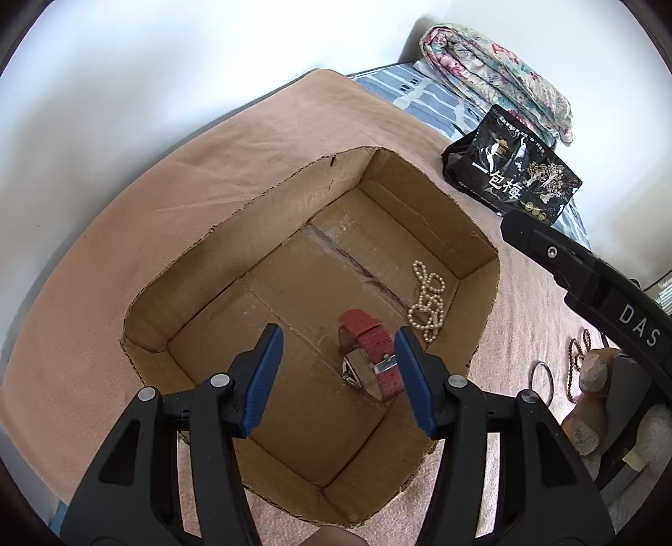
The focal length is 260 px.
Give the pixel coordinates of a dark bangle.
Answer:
[539, 376]

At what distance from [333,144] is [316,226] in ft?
0.48

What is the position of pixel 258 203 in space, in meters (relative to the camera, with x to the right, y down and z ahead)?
(-0.050, -0.039, 0.158)

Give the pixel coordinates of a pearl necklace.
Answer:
(426,303)

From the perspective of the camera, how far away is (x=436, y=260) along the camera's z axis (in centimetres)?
25.8

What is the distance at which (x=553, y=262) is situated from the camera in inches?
3.34

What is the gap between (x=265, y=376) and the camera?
0.09 metres

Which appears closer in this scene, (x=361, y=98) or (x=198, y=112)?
(x=198, y=112)

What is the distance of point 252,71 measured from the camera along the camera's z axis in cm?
27.1

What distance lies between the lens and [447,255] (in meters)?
0.25

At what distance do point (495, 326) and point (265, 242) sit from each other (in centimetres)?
26.1

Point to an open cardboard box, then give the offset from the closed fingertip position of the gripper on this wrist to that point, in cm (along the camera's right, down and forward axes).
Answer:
[262,200], offset (-4.8, -7.6, 2.9)

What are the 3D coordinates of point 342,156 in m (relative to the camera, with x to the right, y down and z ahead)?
(0.005, -0.091, 0.205)

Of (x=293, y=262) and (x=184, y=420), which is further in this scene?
(x=293, y=262)

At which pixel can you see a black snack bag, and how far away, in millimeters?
(512,177), 320 millimeters

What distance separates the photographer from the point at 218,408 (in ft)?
0.20

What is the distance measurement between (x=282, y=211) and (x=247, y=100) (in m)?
0.25

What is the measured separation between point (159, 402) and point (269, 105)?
374 millimetres

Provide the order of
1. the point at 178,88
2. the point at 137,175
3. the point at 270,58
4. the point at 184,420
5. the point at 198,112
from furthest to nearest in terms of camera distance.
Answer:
the point at 270,58 > the point at 198,112 > the point at 137,175 > the point at 178,88 > the point at 184,420

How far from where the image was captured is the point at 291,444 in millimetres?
143

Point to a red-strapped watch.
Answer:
(370,353)

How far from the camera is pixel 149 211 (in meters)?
0.19
